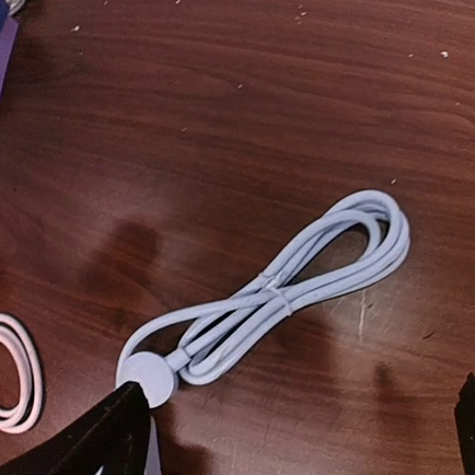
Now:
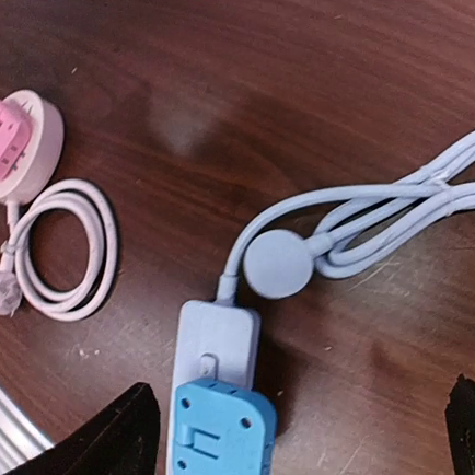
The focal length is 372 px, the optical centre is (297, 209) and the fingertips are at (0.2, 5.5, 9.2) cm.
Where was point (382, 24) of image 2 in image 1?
[224, 128]
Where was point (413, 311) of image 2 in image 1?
[283, 400]
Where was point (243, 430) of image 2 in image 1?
out of view
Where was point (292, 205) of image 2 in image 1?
[153, 327]
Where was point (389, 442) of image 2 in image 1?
out of view
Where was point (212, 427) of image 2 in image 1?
out of view
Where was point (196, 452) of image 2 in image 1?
out of view
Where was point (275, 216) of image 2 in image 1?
[141, 338]
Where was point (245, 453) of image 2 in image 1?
out of view
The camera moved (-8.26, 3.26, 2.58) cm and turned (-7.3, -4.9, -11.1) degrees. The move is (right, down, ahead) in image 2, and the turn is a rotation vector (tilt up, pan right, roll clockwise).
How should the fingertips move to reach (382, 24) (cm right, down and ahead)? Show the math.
In image 1: (224, 128)
Lens distortion: too large to triangulate
Estimated depth ≈ 25.6 cm
Right of the camera ≈ 6.5 cm
Down from the camera ≈ -14.2 cm
Offset = (right, down, depth) - fingertips = (6.5, -14.2, 25.6) - (0.2, 5.5, 9.2) = (6.3, -19.7, 16.4) cm
Would the fingertips close on that exact spot? no
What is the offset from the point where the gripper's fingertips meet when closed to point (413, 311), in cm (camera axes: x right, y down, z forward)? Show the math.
In image 1: (283, 400)
Lens distortion: too large to triangulate
Estimated depth ≈ 21.2 cm
Right of the camera ≈ 7.0 cm
Down from the camera ≈ 6.1 cm
Offset = (right, down, depth) - fingertips = (7.0, 6.1, 21.2) - (0.2, 5.5, 9.2) = (6.8, 0.6, 12.0) cm
Would the fingertips close on that exact spot? no
